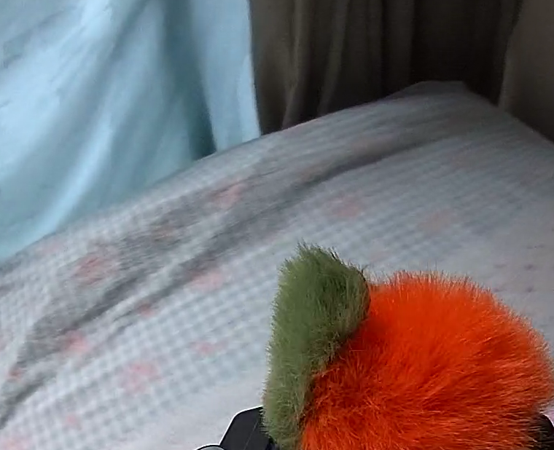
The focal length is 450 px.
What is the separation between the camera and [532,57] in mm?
813

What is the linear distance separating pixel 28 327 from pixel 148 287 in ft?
0.572

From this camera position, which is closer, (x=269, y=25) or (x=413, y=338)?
(x=413, y=338)

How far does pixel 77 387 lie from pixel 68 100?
21.41 inches

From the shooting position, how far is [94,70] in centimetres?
76.9

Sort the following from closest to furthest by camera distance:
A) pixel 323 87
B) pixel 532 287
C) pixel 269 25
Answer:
pixel 532 287, pixel 269 25, pixel 323 87

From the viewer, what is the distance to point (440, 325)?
7.5 centimetres

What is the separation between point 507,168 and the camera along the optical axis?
64.1cm

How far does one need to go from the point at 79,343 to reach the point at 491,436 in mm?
541

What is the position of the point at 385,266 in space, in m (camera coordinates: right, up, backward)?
(0.131, -0.049, -0.530)

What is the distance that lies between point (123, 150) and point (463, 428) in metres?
0.911

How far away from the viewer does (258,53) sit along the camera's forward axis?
0.775m

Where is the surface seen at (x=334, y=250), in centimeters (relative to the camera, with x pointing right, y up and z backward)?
(7.3, -3.1, -56.2)

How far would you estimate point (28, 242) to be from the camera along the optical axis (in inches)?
34.16

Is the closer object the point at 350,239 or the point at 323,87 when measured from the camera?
the point at 350,239

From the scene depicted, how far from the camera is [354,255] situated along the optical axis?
1.800ft

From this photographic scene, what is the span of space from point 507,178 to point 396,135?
18.9cm

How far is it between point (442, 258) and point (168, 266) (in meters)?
0.345

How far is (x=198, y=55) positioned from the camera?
85.4cm

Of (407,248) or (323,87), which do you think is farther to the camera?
(323,87)

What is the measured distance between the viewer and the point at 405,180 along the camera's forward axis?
640mm

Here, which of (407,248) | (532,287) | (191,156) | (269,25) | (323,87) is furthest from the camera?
(191,156)

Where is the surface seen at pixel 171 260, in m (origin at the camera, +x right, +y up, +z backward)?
(-0.137, -0.042, -0.567)
